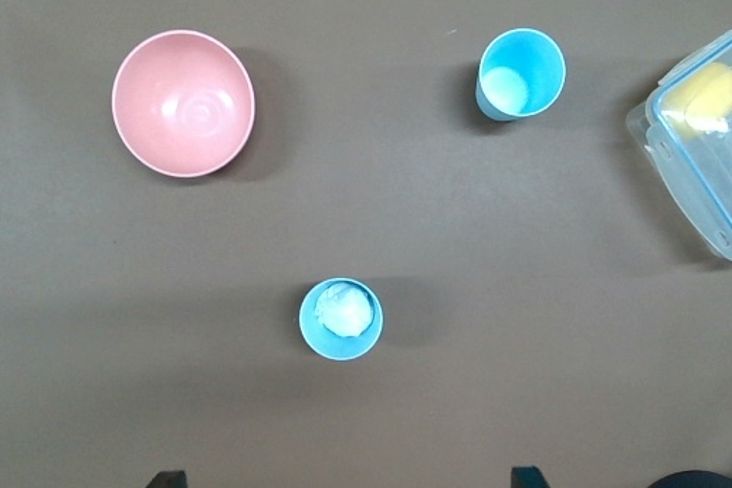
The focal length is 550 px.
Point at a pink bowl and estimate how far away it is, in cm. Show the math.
Pixel: (183, 97)
Opposite edges: (132, 52), (235, 155)
Span in pixels = sqrt((235 - 132)^2 + (155 - 52)^2) = 146 px
Actual span: about 13.3 cm
Depth = focal length * actual span / span in pixels = 550 * 13.3 / 146 = 50.1 cm
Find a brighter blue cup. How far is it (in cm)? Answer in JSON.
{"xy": [521, 67], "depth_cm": 54.7}
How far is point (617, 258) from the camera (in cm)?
58.4
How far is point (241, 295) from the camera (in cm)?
58.6
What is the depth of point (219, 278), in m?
0.584
